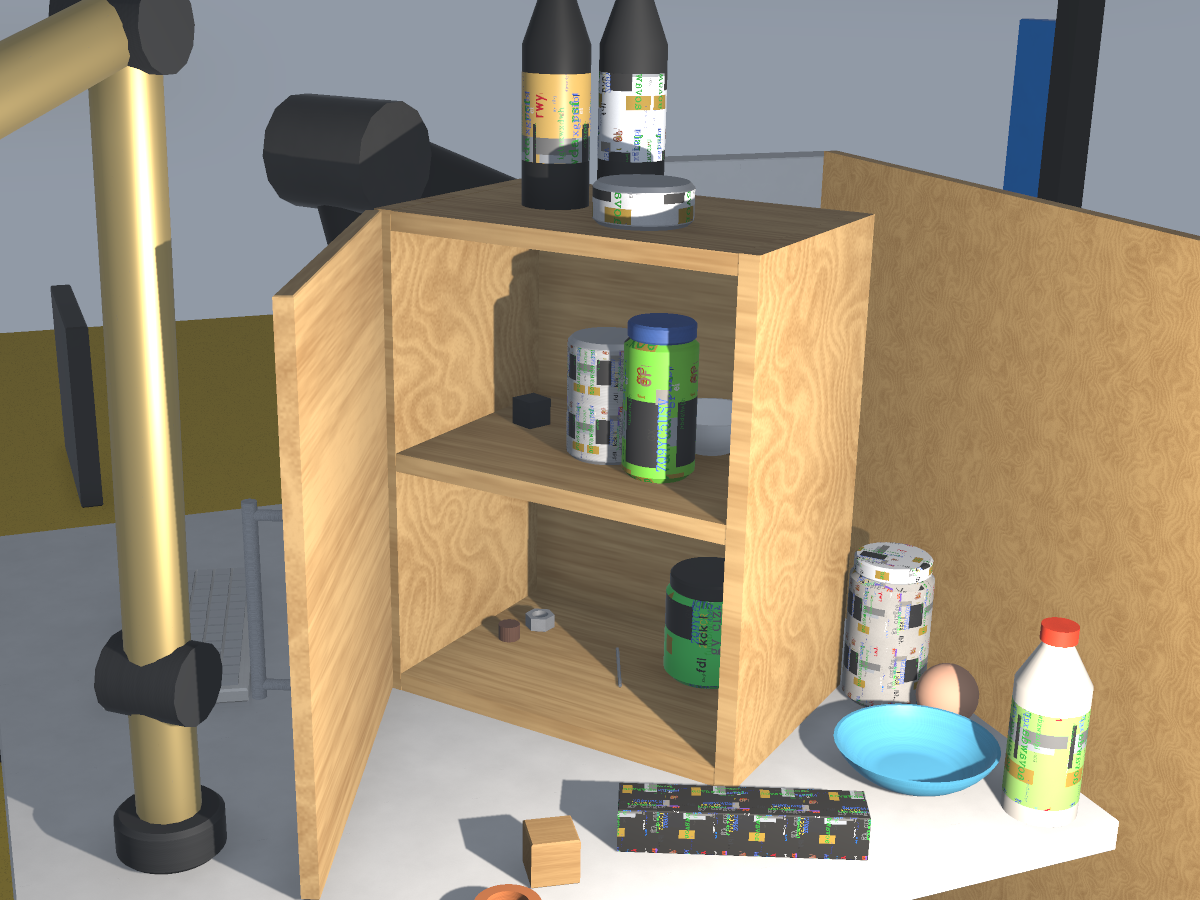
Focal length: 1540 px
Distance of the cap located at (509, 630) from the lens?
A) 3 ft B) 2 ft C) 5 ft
C)

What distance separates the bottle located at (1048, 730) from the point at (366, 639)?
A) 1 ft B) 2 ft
B)

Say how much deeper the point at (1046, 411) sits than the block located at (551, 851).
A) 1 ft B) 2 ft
B)

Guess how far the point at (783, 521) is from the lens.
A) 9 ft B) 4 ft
B)

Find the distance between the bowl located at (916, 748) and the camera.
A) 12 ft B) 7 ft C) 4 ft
C)

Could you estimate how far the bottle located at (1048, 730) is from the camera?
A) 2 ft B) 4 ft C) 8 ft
B)

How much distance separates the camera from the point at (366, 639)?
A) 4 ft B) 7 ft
A)

